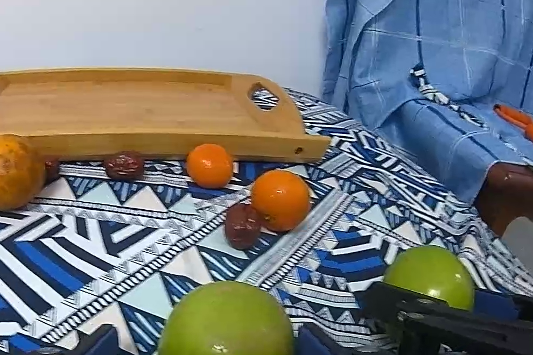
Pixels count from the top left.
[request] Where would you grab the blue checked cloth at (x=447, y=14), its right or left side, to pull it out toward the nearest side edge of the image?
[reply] Right
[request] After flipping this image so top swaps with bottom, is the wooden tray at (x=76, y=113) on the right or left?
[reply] Left
